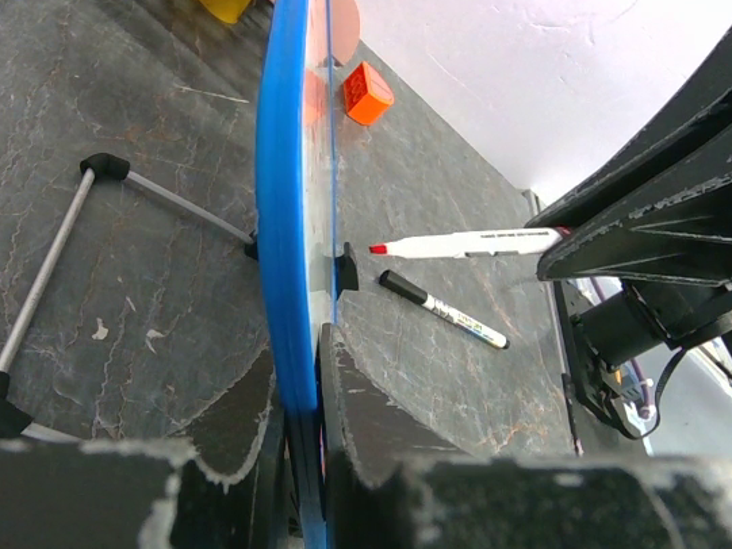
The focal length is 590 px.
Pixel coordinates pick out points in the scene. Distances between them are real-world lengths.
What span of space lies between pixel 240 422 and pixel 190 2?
469 millimetres

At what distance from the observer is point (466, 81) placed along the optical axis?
792 mm

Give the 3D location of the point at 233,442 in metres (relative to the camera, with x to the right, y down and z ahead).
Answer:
(-0.017, 0.022, 0.076)

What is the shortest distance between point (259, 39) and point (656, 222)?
1.303 feet

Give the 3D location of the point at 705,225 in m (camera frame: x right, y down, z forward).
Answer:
(0.130, -0.019, 0.237)

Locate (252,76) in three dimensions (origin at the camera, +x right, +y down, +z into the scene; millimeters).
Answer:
(-93, -161, 467)

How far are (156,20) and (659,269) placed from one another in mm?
365

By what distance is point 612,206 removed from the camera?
0.23m

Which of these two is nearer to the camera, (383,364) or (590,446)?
(383,364)

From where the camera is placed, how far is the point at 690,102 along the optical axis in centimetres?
22.3

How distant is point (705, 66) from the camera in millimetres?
222

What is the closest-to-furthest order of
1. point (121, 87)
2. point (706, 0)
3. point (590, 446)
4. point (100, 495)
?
point (100, 495), point (121, 87), point (590, 446), point (706, 0)

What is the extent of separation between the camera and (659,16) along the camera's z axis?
0.73 m

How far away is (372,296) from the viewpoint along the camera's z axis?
0.41 m

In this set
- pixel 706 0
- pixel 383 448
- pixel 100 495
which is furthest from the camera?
pixel 706 0

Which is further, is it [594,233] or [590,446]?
[590,446]

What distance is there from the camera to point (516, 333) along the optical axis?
0.54 m

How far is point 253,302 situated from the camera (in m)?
0.32

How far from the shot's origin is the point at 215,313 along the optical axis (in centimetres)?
29.0

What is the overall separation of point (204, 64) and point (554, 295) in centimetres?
44.4

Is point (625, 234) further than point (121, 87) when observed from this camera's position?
No

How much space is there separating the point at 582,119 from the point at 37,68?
700 mm

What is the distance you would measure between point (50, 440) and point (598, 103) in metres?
0.78
